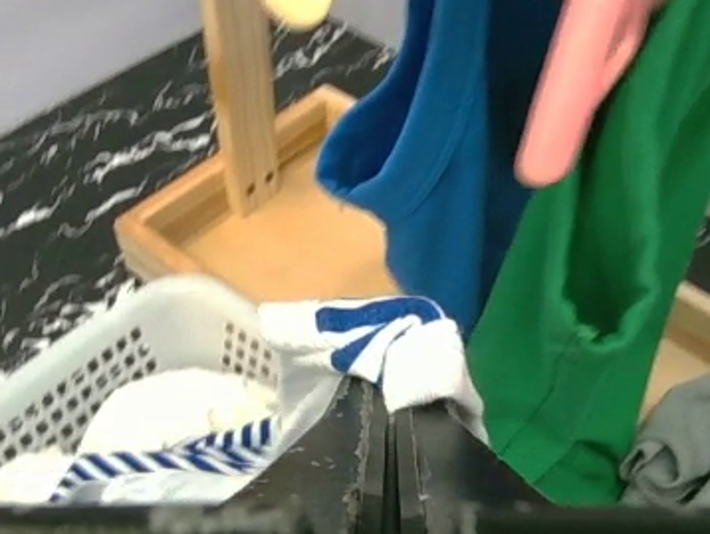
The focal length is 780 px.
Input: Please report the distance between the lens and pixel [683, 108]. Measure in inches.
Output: It's roughly 8.7 in from the lens.
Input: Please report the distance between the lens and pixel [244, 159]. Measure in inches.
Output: It's roughly 24.6 in from the lens.
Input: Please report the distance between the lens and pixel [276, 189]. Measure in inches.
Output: It's roughly 26.7 in from the lens.
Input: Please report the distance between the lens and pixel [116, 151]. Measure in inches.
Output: It's roughly 28.5 in from the lens.
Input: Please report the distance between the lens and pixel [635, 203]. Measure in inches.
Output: It's roughly 9.1 in from the lens.
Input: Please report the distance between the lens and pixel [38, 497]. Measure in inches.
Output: It's roughly 16.5 in from the lens.
